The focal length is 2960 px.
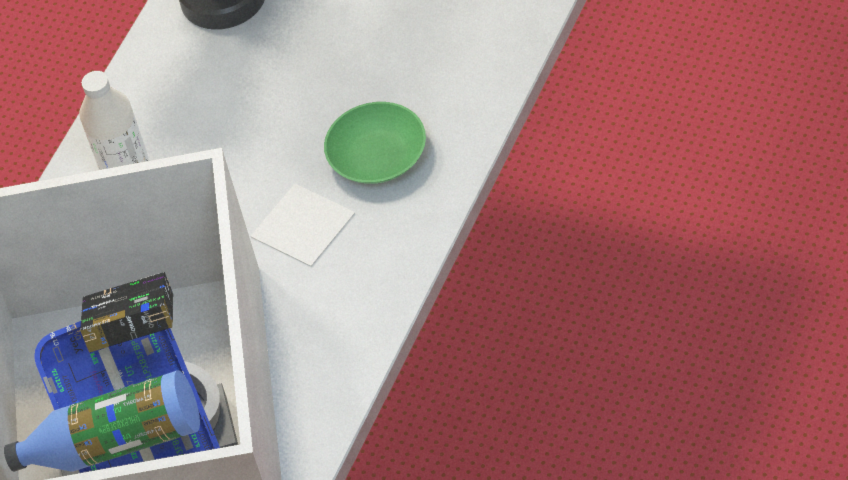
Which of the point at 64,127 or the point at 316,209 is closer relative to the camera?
the point at 316,209

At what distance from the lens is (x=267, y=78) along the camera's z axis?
3556 mm

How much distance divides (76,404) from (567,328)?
1.079 m

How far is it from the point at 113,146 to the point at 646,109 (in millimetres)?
1076

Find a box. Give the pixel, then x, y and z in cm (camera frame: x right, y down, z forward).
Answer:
(127, 312), at (-31.1, 7.6, 310.3)

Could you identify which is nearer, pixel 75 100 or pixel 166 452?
pixel 166 452

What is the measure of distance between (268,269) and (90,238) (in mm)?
217

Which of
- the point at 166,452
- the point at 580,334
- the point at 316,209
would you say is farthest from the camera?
the point at 580,334

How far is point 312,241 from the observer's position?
11.136 feet

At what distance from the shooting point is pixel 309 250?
3.387 m

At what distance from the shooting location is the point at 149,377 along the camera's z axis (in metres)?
3.187

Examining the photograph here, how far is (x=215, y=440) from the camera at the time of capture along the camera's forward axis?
3161 mm

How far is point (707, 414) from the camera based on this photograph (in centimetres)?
391.5

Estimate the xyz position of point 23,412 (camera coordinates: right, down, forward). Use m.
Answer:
(-0.447, 0.193, 3.306)

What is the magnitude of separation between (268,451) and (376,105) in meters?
0.529

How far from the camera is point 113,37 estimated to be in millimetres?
4467

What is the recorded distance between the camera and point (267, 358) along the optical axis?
329.4 cm

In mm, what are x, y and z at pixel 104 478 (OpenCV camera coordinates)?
(-321, 240, 2974)

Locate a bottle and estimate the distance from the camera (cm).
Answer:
[110,425], 307.9 cm
